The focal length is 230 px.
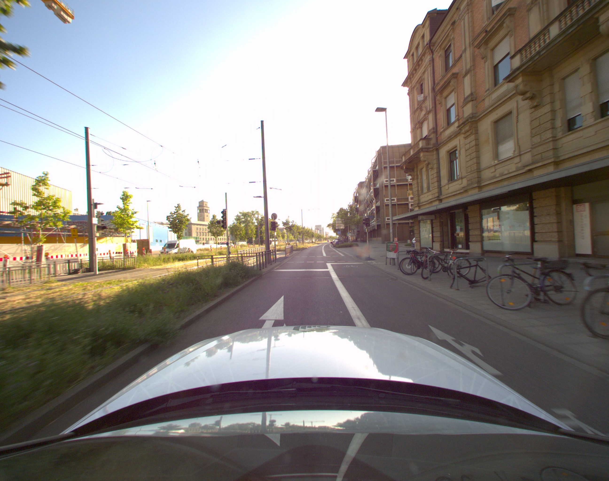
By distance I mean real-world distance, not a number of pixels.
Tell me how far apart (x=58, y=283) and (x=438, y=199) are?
77.8 feet

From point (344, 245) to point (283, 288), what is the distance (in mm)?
36602

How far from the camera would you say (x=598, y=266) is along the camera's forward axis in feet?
10.6

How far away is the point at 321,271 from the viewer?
10884mm

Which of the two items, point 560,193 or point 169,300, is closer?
point 169,300

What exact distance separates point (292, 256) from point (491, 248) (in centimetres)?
1484

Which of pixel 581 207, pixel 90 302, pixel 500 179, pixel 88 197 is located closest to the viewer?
pixel 90 302

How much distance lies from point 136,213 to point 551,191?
124 feet

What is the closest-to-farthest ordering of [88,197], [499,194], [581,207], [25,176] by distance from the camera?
1. [581,207]
2. [499,194]
3. [88,197]
4. [25,176]

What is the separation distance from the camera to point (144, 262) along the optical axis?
709 inches

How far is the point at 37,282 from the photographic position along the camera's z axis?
10279 millimetres

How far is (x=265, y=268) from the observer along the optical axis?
12291 millimetres

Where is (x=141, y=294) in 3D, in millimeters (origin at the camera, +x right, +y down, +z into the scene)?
(-4145, 1351, 5651)

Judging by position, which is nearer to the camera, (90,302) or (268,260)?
(90,302)

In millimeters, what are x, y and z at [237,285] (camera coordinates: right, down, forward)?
(-2271, 1470, 7262)

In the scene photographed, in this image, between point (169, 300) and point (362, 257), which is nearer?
point (169, 300)

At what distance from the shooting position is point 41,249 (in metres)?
19.4

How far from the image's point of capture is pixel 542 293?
15.5ft

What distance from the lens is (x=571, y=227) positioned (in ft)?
30.9

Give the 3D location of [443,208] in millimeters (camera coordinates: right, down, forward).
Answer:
(9054, -2050, 15353)

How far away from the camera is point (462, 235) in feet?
53.3

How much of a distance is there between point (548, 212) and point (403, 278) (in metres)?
7.47

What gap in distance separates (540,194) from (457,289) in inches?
319
